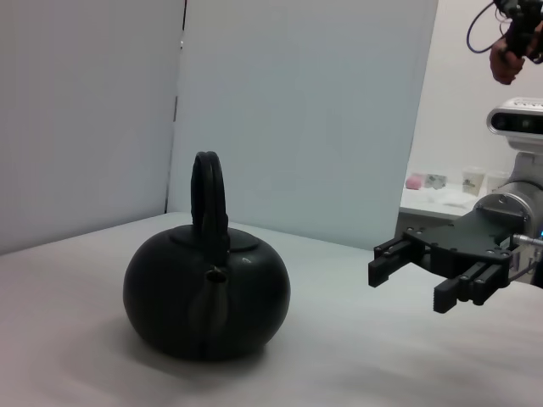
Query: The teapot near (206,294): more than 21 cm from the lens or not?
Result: yes
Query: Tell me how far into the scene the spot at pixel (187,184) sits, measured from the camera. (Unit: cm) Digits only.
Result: 91.3
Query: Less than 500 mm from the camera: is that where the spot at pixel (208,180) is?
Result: yes
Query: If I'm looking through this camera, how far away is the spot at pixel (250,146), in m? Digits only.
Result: 0.863
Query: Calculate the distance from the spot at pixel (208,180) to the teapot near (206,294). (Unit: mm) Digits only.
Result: 80
